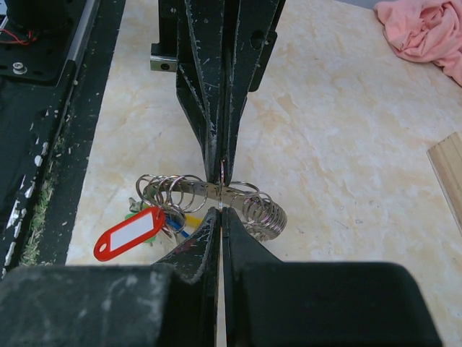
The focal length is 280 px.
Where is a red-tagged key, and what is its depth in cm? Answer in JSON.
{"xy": [145, 224], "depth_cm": 16.6}
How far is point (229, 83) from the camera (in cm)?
15.2
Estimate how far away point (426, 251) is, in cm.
34.2
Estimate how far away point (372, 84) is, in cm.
48.3
